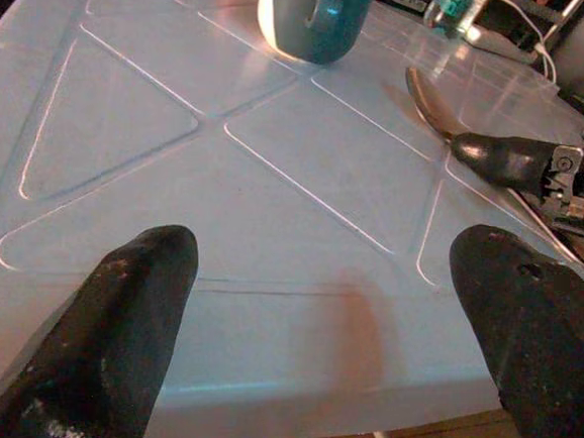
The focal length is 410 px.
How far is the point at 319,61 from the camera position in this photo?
29.2 cm

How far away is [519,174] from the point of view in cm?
22.7

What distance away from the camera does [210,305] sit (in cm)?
11.8

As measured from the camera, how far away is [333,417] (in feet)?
0.392

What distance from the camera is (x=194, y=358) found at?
103 mm

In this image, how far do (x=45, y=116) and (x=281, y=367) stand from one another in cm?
12.7

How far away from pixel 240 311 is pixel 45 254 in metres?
0.056

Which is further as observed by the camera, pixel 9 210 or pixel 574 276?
pixel 9 210

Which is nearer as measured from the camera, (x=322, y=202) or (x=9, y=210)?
(x=9, y=210)

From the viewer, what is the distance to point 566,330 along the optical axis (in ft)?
0.204

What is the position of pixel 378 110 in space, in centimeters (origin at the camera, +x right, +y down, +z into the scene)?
(5.9, -7.4, 28.3)

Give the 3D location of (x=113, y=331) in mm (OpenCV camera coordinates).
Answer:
(-27, 17, 62)

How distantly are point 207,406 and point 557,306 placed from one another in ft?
0.253

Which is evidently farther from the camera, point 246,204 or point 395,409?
point 246,204

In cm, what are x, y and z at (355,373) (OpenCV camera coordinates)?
(1.9, 4.6, 12.0)

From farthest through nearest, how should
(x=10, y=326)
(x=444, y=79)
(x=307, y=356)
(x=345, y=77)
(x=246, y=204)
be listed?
(x=444, y=79) → (x=345, y=77) → (x=246, y=204) → (x=307, y=356) → (x=10, y=326)

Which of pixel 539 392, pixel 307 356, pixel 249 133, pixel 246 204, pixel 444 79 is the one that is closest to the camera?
pixel 539 392

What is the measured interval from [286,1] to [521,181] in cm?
17.7

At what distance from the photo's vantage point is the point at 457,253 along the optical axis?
0.101m

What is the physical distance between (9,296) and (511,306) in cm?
11.2

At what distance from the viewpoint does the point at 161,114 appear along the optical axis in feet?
0.605

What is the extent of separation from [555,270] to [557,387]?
0.066 ft

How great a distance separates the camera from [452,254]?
0.341 ft
